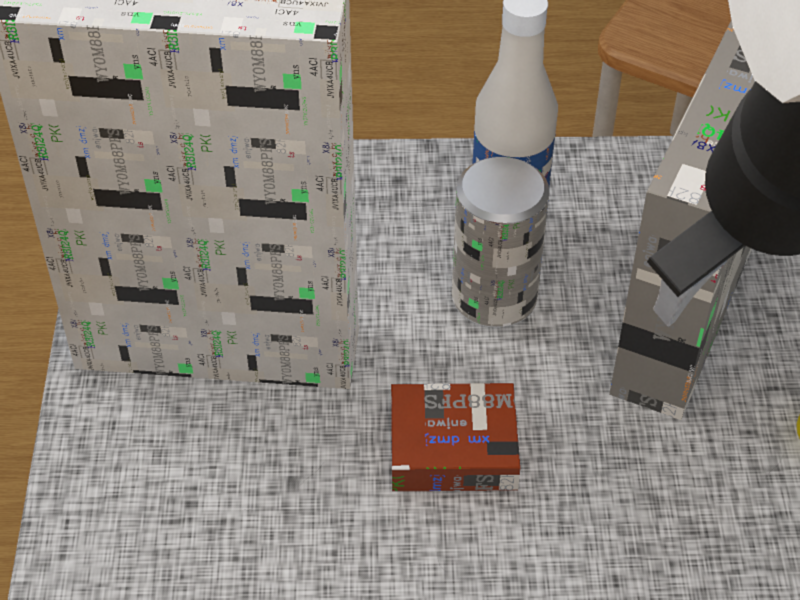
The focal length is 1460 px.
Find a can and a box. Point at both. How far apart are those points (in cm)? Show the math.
Can: pixel (498, 240), depth ~ 102.9 cm
Box: pixel (454, 437), depth ~ 100.5 cm
Difference in the image plane ~ 14.0 cm
Depth difference = 102.9 - 100.5 = 2.4 cm
Straight-line distance = sqrt(difference in the image plane**2 + depth difference**2) = sqrt(14.0**2 + 2.4**2) = 14.2 cm
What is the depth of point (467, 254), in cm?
105.6
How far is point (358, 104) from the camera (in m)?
2.547
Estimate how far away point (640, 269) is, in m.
0.958
